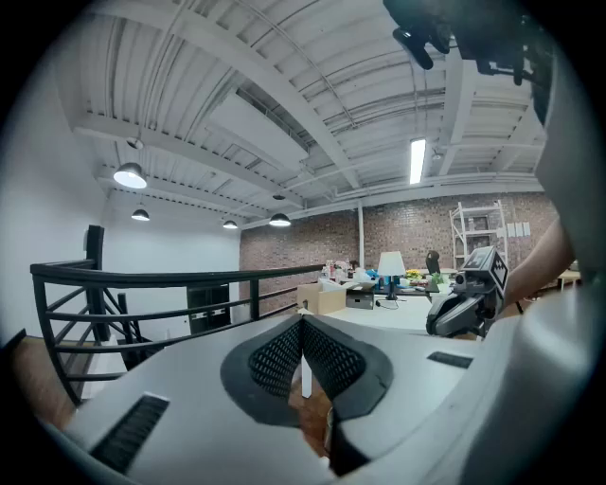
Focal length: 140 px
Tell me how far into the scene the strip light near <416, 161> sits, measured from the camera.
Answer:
5.4 feet
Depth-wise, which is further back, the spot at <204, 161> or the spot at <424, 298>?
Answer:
the spot at <204, 161>
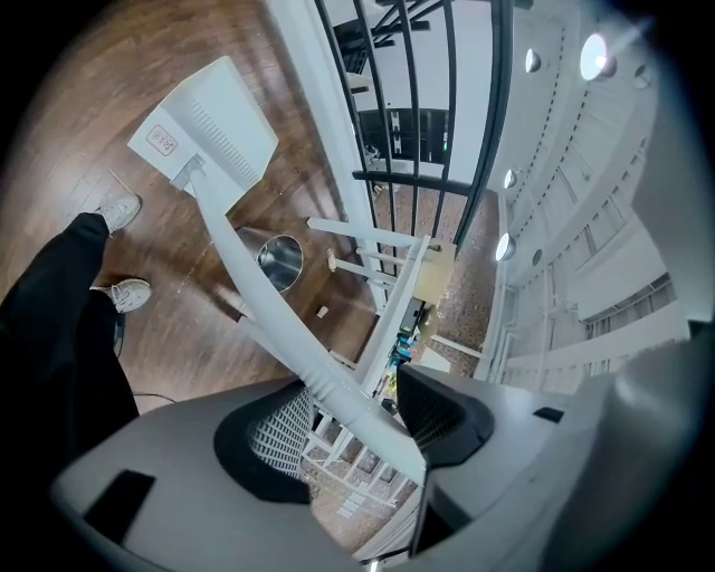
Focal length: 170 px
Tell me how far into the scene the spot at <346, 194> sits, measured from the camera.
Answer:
4.4 feet
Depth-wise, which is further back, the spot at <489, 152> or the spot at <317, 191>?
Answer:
the spot at <317, 191>
